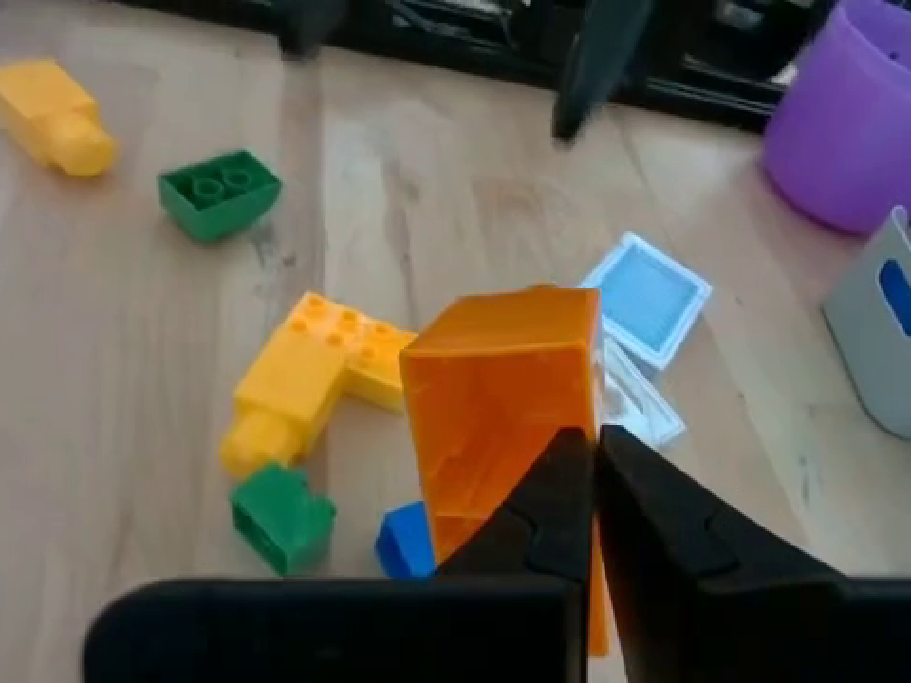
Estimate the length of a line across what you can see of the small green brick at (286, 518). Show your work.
Real span ≈ 3.8 cm
Edge pixels: (249, 477), (319, 556)
Span in pixels = sqrt((319 - 249)^2 + (556 - 477)^2) = 106 px
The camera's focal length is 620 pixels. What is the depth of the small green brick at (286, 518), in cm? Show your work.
Depth = focal length * real span / span in pixels = 620 * 3.8 / 106 = 22.2 cm
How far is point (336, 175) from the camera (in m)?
0.364
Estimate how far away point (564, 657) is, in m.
0.035
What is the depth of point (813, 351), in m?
0.413
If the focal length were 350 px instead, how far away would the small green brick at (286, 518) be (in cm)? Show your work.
Depth = focal length * real span / span in pixels = 350 * 3.8 / 106 = 12.5 cm
